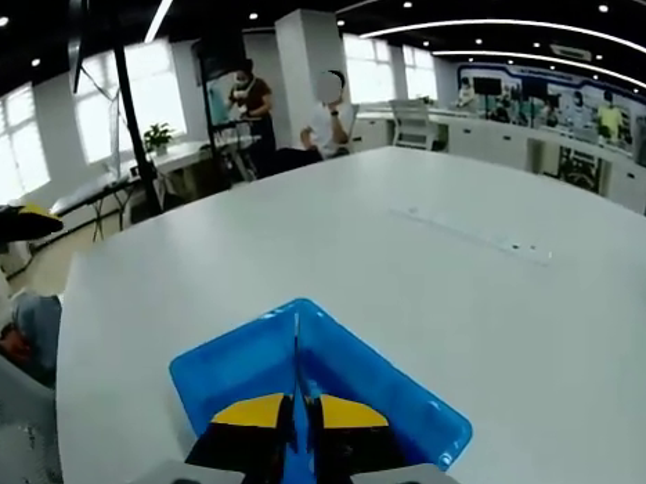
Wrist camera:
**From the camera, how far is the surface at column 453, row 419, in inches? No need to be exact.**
It's 5in away.

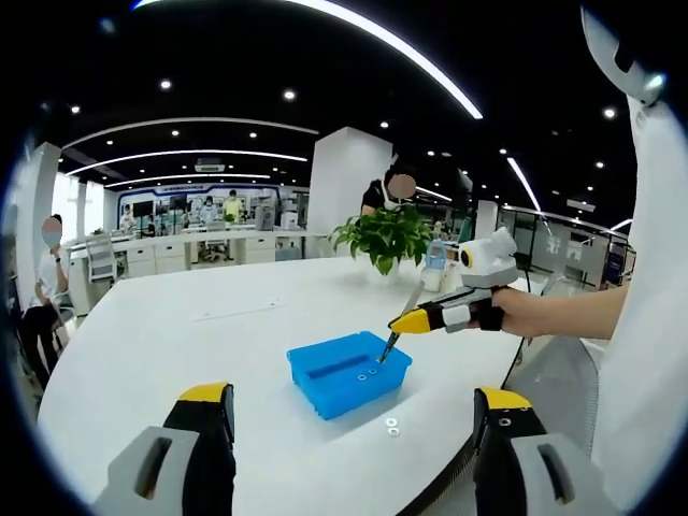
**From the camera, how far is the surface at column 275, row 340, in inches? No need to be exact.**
It's 18in away.

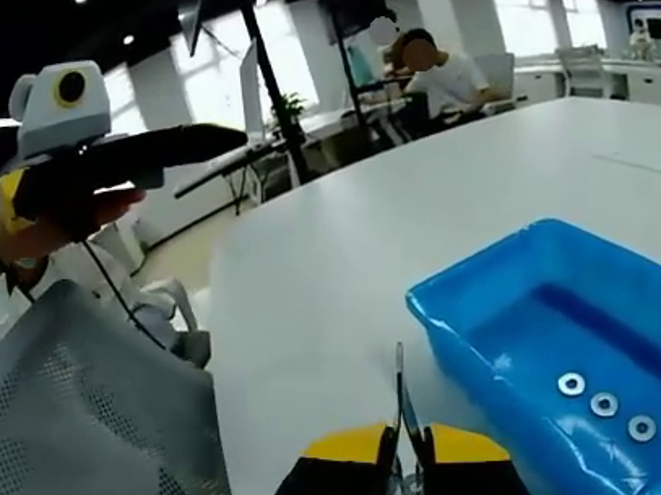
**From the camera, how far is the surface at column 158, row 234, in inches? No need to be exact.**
It's 161in away.

